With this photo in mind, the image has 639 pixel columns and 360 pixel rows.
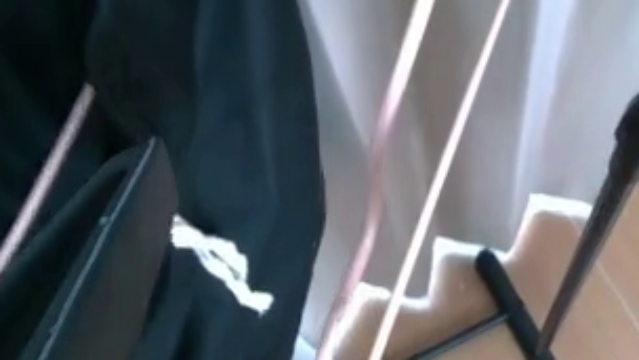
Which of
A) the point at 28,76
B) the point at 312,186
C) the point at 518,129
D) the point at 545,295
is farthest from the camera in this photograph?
the point at 545,295

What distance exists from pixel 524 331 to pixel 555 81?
0.449 meters

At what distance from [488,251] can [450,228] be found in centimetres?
9.2

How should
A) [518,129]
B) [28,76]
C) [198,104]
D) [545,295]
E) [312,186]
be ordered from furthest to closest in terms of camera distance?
[545,295], [518,129], [312,186], [198,104], [28,76]

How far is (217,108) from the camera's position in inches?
16.29

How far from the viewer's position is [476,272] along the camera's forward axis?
122.1 centimetres

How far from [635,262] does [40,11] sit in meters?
1.130

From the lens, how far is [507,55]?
2.200 ft

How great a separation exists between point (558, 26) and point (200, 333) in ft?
1.909

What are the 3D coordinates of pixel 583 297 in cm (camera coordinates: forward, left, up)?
(116.5, -45.9, -20.4)

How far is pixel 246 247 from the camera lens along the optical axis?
0.436 metres

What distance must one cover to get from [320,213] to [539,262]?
2.364 ft

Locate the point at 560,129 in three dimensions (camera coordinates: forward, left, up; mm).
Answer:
(1013, -363, 77)

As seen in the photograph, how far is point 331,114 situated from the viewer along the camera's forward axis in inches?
25.03

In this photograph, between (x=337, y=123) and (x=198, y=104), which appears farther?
(x=337, y=123)

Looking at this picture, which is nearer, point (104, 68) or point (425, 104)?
point (104, 68)

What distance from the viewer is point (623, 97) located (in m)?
0.893

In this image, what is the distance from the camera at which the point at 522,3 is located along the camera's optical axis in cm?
59.4

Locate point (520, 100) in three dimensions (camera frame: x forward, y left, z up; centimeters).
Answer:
(73.5, -21.8, 8.8)

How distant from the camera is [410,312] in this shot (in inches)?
47.92

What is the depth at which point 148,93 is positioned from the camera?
333 mm

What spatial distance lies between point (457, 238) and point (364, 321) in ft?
0.718
